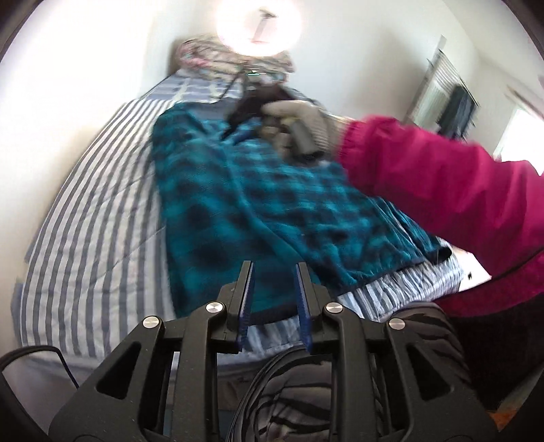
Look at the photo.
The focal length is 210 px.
Prompt: Please estimate how far the spot at pixel (x=357, y=234) lies from the spot at pixel (x=181, y=267). I need it in inches.
Response: 11.2 in

Prompt: Report the depth value at the spot at pixel (x=181, y=267). I need it in inches.
Response: 8.5 in

Prompt: In this picture, how far from the camera is the spot at pixel (x=174, y=139), in inches?
Response: 13.6 in

Prompt: If I'm looking through this camera, how far away is the spot at pixel (x=119, y=71), in inches?
Response: 14.6 in

Prompt: Quick one: the spot at pixel (x=147, y=327) nearer the lens than the spot at pixel (x=357, y=234)?
Response: yes

Prompt: Which has more distance from the camera: the spot at pixel (x=365, y=328) or the spot at pixel (x=351, y=54)?
Response: the spot at pixel (x=351, y=54)

